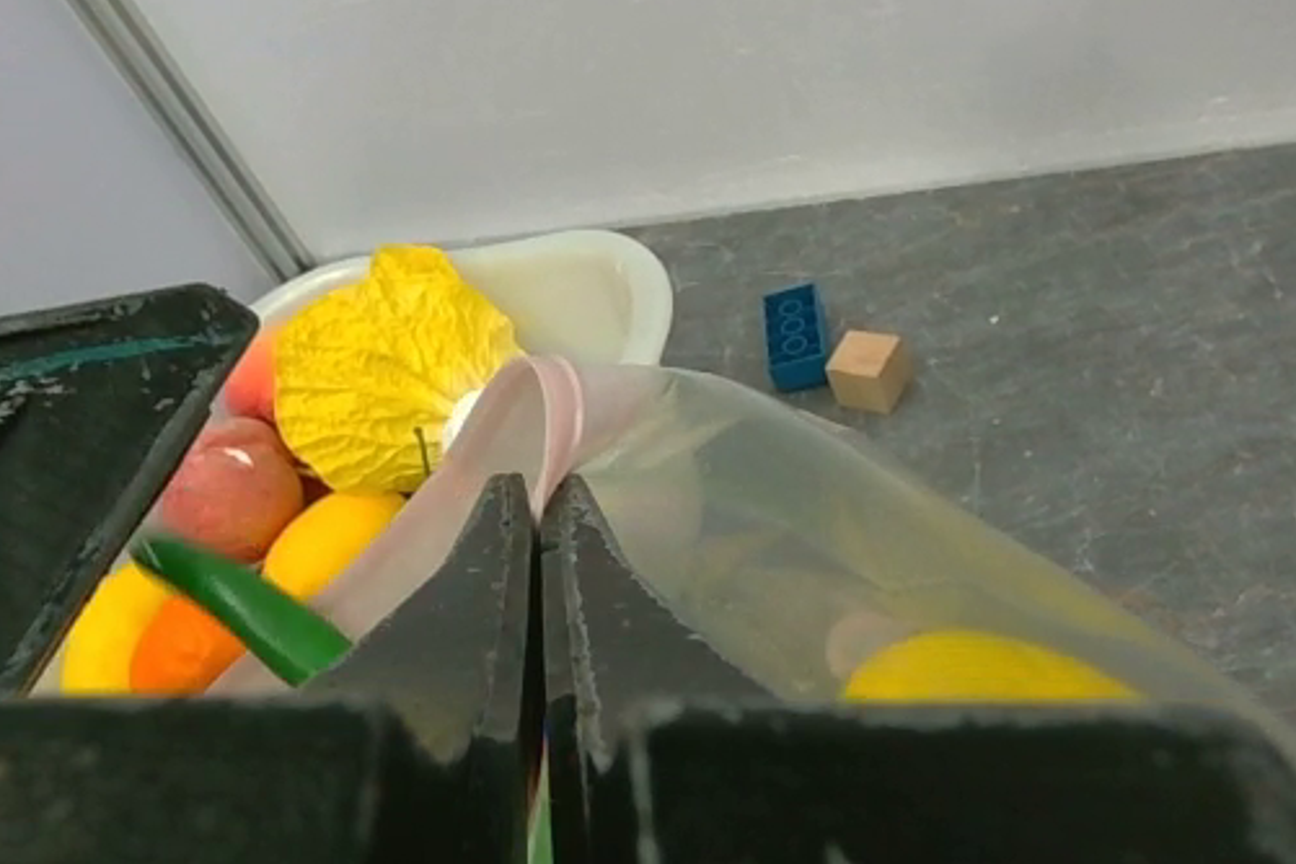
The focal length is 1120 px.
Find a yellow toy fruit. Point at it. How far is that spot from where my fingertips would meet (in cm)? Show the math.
Where the fingertips would meet: pixel (538, 497), depth ≈ 15.0 cm
Yellow toy fruit: pixel (399, 340), depth ≈ 53.2 cm
Forward = object depth - fingertip depth = 53.2 - 15.0 = 38.2 cm
Right of the fingertips ≈ -7.0 cm
Down from the fingertips ≈ -3.2 cm
Total distance = √(forward² + right² + down²) = √(38.2² + (-7.0)² + (-3.2)²) = 39.0 cm
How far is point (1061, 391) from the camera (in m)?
0.54
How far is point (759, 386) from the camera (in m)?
0.63
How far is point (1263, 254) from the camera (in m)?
0.55
